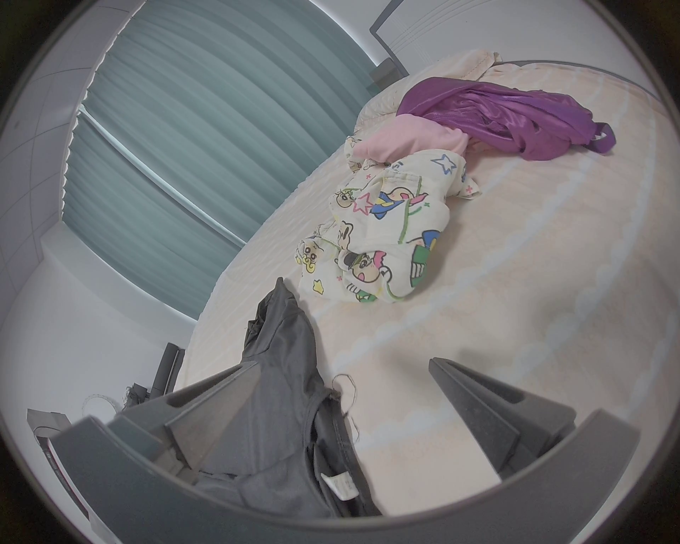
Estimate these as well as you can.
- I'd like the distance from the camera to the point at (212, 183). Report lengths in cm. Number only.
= 123.6
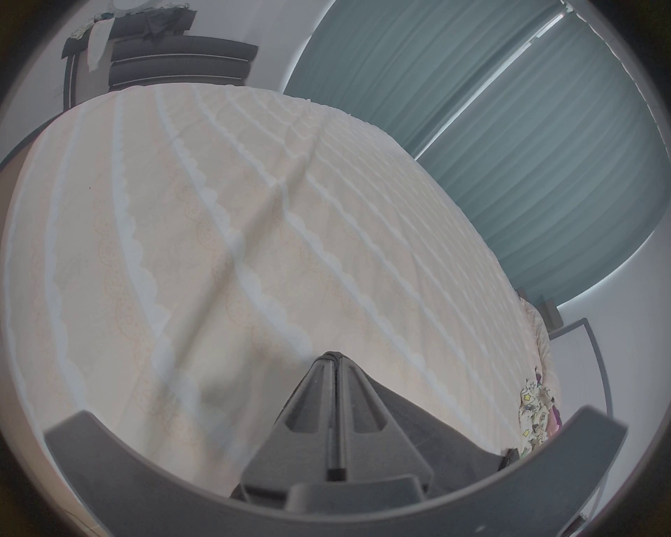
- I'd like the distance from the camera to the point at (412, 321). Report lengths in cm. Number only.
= 20.5
